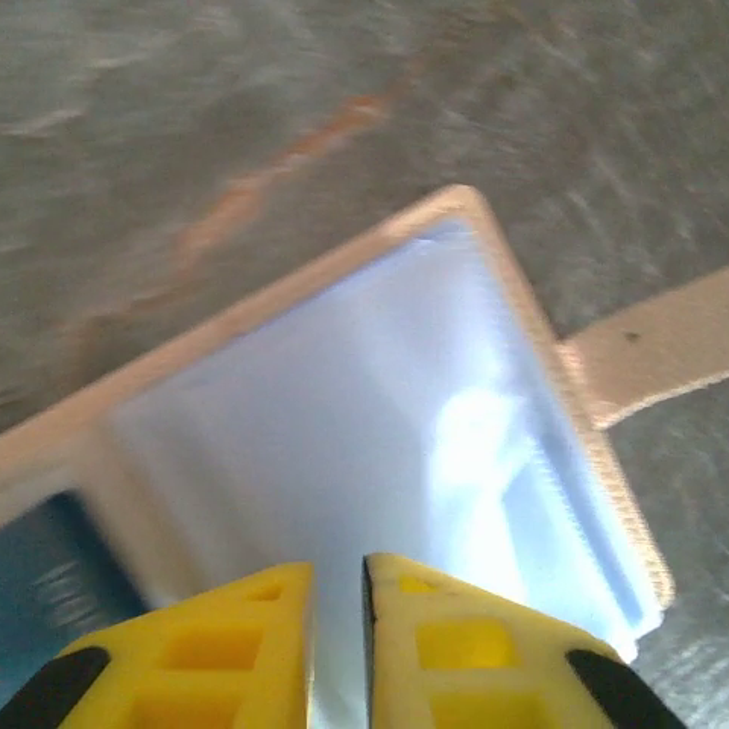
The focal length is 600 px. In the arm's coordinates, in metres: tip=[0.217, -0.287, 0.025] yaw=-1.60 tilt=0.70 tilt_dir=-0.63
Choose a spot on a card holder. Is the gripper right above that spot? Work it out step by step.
Card holder: pixel (353, 410)
Spot straight below the gripper: (319, 576)
Gap right in the image ~ 0.007 m
Gap up in the image ~ 0.028 m
Image right, in the arm's axes = (cos(yaw), sin(yaw)) = (cos(-1.60), sin(-1.60)) = (-0.029, -1.000)
Image up, in the arm's axes = (-sin(yaw), cos(yaw)) = (1.000, -0.029)
Move = gap right * image right + gap up * image up = 0.007 * (-0.029, -1.000) + 0.028 * (1.000, -0.029) = (0.028, -0.008) m
New position = tip + move = (0.217, -0.287) + (0.028, -0.008) = (0.245, -0.295) m
Length of the move = sqrt(0.028**2 + (-0.008)**2) = 0.029 m
Lined up (within 0.02 m)? 0.029 >= 0.02, so no
